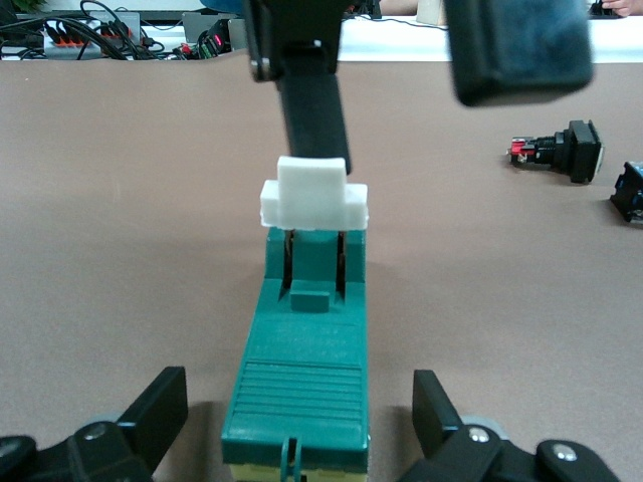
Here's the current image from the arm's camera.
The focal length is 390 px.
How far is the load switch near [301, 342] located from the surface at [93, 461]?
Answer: 6.8 cm
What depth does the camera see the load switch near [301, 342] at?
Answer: 13.8 cm
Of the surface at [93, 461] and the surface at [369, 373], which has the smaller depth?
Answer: The surface at [93, 461]
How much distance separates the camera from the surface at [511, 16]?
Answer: 10.4 cm
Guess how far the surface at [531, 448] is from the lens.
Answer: 13.9 cm
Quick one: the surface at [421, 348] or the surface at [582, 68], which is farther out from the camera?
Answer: The surface at [421, 348]
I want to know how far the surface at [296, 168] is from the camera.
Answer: 14.7 cm
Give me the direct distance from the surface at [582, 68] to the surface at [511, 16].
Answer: 2.4 cm
